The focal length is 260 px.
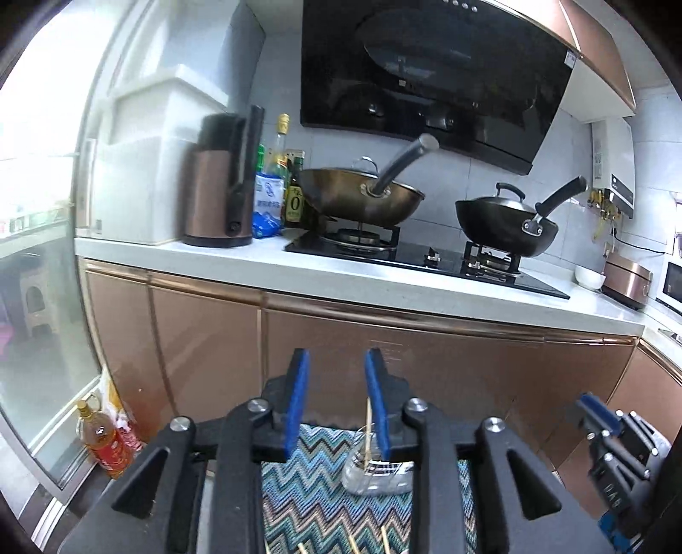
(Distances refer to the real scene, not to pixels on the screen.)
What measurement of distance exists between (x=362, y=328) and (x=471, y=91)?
0.747 metres

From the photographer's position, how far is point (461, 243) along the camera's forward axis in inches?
36.61

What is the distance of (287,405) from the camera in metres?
0.082

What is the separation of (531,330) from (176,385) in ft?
2.561

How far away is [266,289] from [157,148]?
1.113 ft

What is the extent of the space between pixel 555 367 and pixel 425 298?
16.47 inches

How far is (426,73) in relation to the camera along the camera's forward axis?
527 millimetres

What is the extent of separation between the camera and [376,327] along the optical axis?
420mm

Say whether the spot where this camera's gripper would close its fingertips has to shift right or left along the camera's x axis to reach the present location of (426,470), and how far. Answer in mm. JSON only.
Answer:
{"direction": "right", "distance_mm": 23}

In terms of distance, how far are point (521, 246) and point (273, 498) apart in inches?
29.99

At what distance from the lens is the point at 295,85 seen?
770 millimetres

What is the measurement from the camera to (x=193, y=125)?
0.419 metres

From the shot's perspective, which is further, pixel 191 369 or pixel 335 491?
pixel 191 369

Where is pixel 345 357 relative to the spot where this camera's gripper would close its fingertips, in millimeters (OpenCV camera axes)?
(14, 87, 312)

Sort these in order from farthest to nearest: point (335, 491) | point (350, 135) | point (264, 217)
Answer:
point (350, 135)
point (264, 217)
point (335, 491)

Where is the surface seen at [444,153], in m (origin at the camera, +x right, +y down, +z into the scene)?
(0.399, -0.499, 0.827)

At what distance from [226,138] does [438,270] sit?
1.526 feet

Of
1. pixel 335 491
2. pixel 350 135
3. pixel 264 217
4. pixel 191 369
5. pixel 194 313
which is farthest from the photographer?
pixel 350 135

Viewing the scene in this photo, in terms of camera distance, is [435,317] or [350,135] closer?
[435,317]

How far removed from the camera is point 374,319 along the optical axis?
0.415 metres

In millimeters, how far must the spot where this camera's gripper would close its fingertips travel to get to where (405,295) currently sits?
283

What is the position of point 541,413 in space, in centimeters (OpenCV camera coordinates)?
(55.3, 34.4, 48.8)

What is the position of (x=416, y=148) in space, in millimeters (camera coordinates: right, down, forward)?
(104, -183, 301)

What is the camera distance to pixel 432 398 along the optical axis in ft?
1.530

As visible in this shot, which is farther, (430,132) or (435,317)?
(430,132)

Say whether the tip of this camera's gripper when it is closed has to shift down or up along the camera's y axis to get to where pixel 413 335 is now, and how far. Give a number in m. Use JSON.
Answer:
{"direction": "down", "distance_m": 0.047}

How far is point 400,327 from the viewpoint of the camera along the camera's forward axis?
417mm
